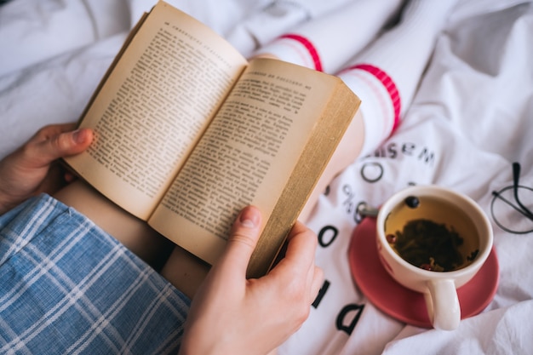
If I'm looking through this camera, how far away is pixel (173, 129) in centimeters? -> 45.6 centimeters.
Of the pink saucer at (403, 295) and the mug handle at (443, 304), which is a longer way from the camera? -> The pink saucer.
Is pixel (465, 39) or is pixel (134, 47) the farther one from the camera? -> Pixel (465, 39).
For this image, is the camera closer to the white mug at (431, 235) or not, when compared with pixel (369, 99)? -> Yes.
Estimate depth: the book page at (243, 154). Report lengths in centimeters. -> 42.0 centimeters.
